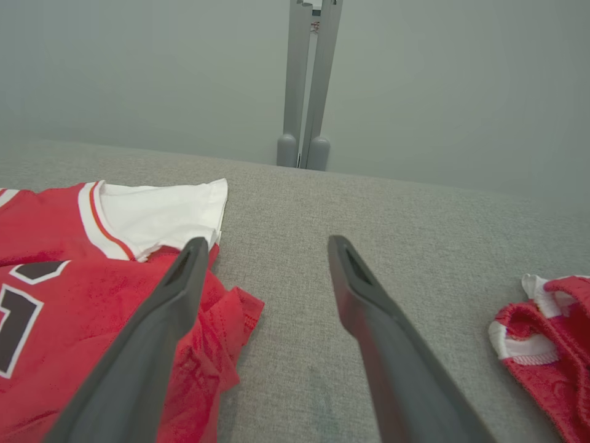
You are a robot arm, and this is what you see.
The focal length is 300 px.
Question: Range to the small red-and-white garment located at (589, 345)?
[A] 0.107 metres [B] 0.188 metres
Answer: [B] 0.188 metres

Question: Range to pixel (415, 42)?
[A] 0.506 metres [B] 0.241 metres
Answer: [A] 0.506 metres

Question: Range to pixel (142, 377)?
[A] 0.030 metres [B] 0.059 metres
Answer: [B] 0.059 metres

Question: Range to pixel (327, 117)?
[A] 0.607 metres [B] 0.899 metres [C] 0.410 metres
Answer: [A] 0.607 metres

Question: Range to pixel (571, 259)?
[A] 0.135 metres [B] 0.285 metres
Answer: [B] 0.285 metres

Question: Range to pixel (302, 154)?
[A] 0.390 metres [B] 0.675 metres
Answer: [B] 0.675 metres

